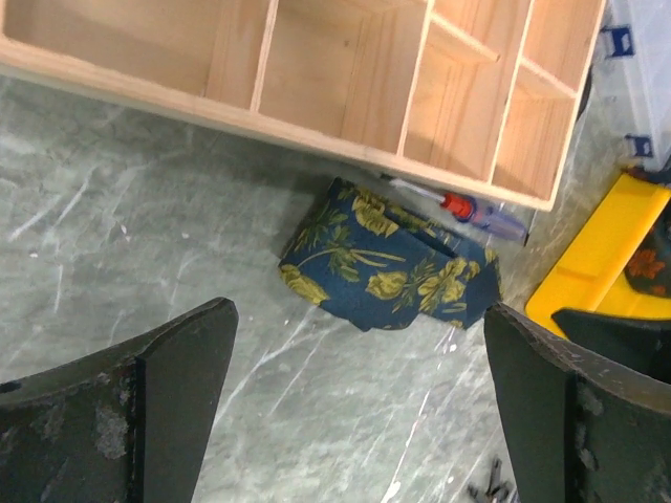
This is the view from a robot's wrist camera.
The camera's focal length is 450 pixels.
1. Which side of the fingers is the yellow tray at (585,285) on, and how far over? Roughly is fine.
19 centimetres right
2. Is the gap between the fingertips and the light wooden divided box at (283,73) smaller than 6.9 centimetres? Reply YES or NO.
NO
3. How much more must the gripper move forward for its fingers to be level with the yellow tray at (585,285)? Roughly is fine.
approx. 15 centimetres
